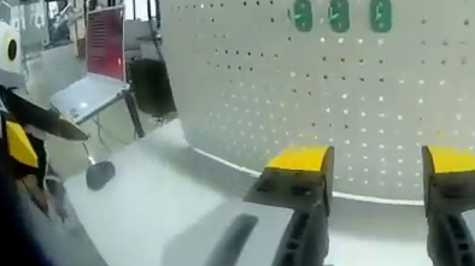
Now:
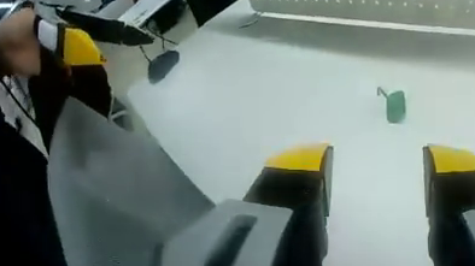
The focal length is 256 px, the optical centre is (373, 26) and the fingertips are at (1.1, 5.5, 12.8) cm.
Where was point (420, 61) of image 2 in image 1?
[355, 232]
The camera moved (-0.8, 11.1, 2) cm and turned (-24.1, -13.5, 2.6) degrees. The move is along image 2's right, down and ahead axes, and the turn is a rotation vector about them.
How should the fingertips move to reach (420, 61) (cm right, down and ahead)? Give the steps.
Match in image 1: (355, 232)
Lens distortion: too large to triangulate
Depth ≈ 36.5 cm
Right of the camera = (x - centre x) × depth / focal length = (420 - 373) × 36.5 / 256 = 6.7 cm
Down from the camera = (y - centre y) × depth / focal length = (61 - 26) × 36.5 / 256 = 5.0 cm
From the fingertips = (right, down, depth) - fingertips = (6.7, 5.0, 36.5) - (1.1, 5.5, 12.8) = (5.6, -0.5, 23.7) cm
Between the fingers? no
